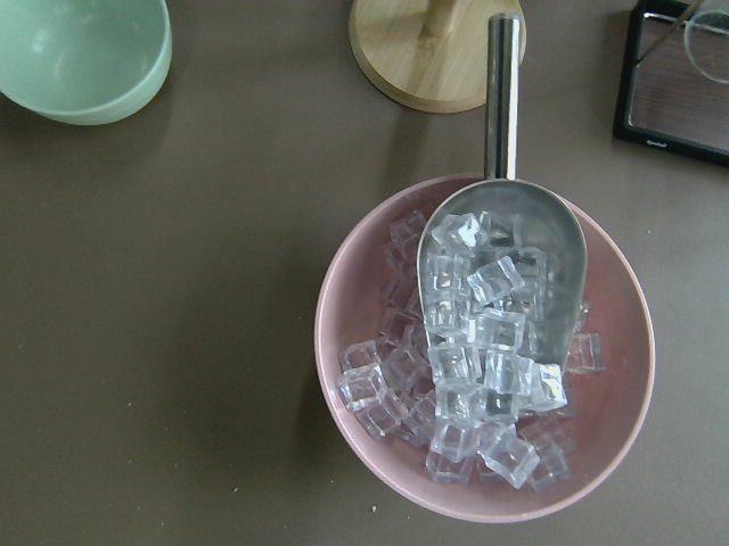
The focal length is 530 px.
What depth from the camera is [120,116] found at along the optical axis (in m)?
0.393

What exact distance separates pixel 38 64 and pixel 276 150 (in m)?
0.194

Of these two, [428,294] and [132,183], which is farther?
[132,183]

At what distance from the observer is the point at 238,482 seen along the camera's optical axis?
0.371m

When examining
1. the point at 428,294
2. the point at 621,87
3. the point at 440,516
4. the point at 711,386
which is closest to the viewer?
the point at 428,294

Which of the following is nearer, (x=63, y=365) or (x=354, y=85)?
(x=63, y=365)

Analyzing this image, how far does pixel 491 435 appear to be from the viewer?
0.308 metres

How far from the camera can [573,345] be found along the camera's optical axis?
349 mm

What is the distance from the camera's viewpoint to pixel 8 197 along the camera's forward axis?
0.405m

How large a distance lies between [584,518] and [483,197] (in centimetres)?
24.6

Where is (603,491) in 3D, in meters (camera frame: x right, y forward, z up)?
(0.172, 0.381, -0.160)

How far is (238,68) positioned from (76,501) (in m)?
0.349

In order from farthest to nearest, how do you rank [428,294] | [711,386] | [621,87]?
[621,87], [711,386], [428,294]

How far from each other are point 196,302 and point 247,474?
0.430 ft

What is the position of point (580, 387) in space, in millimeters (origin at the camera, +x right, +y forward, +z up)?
(145, 355, -78)

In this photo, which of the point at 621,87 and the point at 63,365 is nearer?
the point at 63,365

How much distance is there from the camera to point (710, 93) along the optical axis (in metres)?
0.449

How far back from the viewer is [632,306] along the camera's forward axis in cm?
31.9

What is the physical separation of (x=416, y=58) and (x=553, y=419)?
11.80 inches

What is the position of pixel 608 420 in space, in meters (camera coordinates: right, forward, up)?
(0.147, 0.319, -0.090)

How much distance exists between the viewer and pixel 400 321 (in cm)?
37.1

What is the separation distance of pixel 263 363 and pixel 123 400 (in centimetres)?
10.2

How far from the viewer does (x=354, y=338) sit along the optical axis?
1.185 feet
